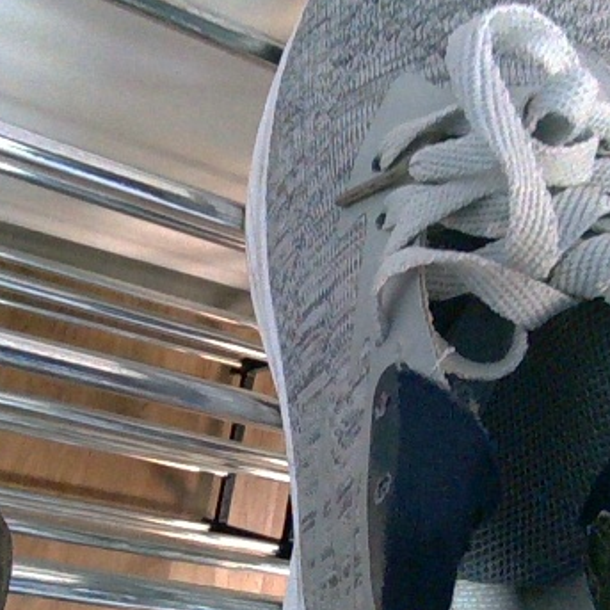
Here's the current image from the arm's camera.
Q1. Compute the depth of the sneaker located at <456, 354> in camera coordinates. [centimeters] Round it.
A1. 11 centimeters.

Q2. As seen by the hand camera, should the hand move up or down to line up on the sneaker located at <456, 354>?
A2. Up.

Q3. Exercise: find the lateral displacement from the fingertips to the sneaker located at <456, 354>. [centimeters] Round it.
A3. Right by 3 centimeters.

